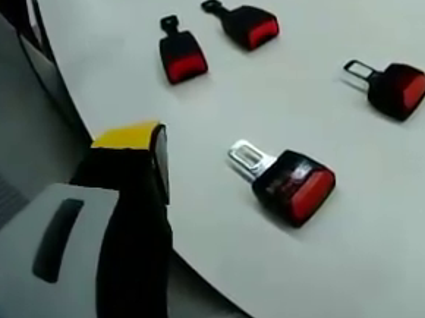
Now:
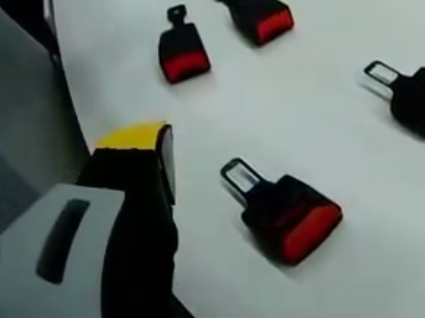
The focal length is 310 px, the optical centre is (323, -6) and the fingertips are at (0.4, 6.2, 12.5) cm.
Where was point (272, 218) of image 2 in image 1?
[279, 185]
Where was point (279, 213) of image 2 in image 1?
[284, 180]
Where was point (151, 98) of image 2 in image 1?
[154, 98]
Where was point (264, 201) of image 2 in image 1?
[270, 172]
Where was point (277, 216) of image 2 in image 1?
[283, 182]
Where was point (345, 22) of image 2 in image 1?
[324, 30]
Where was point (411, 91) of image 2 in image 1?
[383, 83]
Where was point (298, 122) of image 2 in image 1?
[289, 112]
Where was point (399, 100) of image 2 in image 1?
[374, 90]
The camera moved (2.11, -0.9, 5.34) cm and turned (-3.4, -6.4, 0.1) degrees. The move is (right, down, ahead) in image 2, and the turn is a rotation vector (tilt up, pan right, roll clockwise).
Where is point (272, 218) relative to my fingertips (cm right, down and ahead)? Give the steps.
Match in image 1: (279, 185)
Lens distortion: too large to triangulate
Depth by eye ≈ 14.9 cm
Right of the camera ≈ -3.0 cm
Down from the camera ≈ 13.5 cm
From the fingertips = (right, down, depth) - fingertips = (-3.0, 13.5, 14.9) - (0.4, 6.2, 12.5) = (-3.4, 7.3, 2.4) cm
Between the fingers? no
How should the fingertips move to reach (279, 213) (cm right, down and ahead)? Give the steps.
Match in image 1: (284, 180)
Lens distortion: too large to triangulate
Depth by eye ≈ 15.3 cm
Right of the camera ≈ -2.7 cm
Down from the camera ≈ 13.3 cm
From the fingertips = (right, down, depth) - fingertips = (-2.7, 13.3, 15.3) - (0.4, 6.2, 12.5) = (-3.1, 7.1, 2.8) cm
Between the fingers? no
